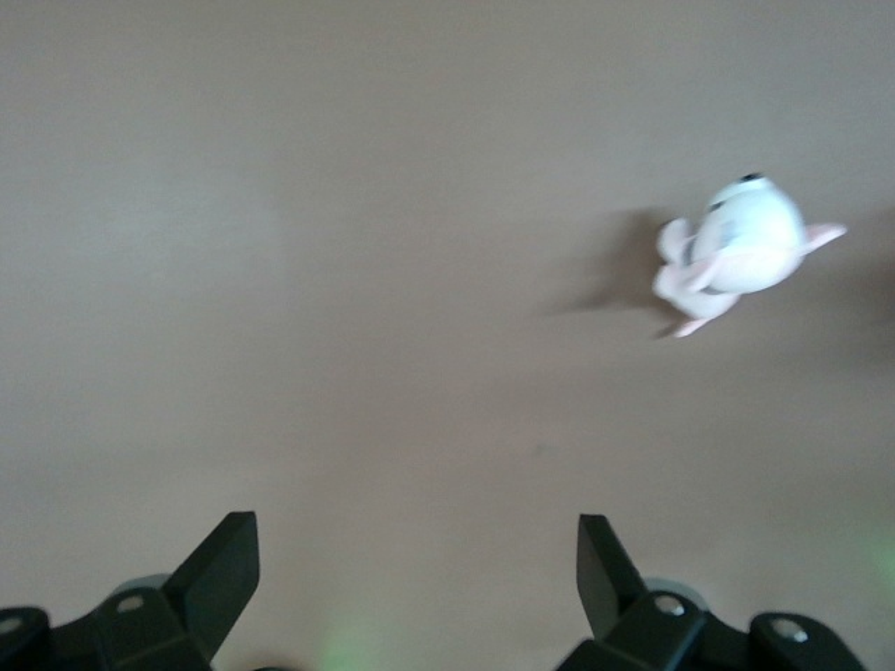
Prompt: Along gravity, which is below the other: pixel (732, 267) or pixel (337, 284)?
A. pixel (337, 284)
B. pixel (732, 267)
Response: A.

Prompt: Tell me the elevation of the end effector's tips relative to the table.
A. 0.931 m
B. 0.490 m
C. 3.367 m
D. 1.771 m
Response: B.

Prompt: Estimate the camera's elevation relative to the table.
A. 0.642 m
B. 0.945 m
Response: A.

